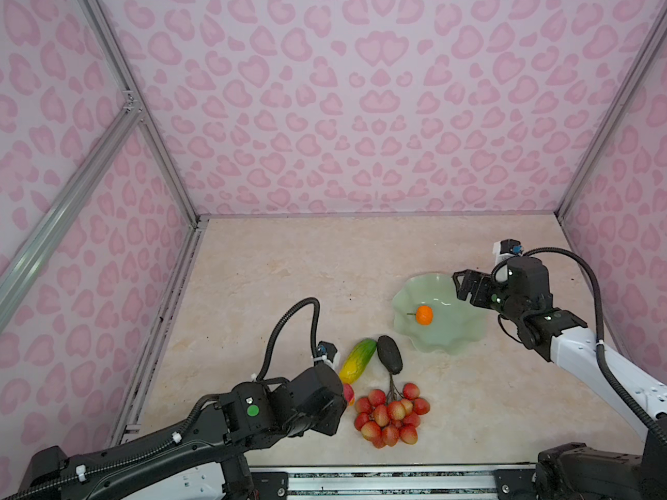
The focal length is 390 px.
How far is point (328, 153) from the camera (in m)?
1.101
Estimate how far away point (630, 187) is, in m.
0.982
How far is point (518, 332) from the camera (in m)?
0.655
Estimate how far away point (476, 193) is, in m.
1.219
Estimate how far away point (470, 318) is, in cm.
96.2
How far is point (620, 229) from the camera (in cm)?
101.7
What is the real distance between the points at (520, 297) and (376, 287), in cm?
45.5
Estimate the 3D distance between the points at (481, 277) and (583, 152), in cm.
61.6
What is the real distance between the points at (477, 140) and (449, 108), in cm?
13.1
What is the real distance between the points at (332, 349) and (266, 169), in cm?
65.2
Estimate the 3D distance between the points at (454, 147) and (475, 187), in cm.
17.5
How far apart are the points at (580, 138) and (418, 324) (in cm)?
68.3
